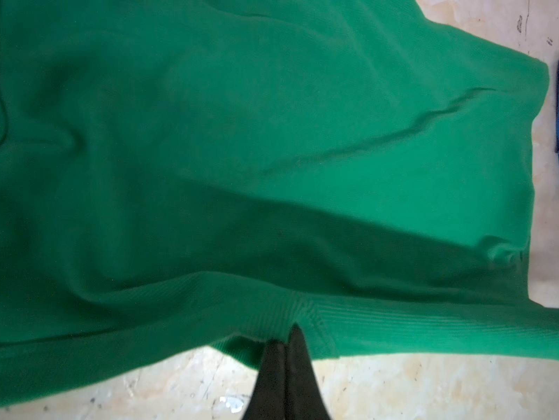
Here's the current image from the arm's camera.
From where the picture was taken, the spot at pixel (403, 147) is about 20.8 centimetres away.
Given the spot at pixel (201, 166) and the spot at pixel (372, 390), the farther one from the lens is the spot at pixel (372, 390).
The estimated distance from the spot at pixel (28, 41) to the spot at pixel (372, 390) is 32.2 centimetres.
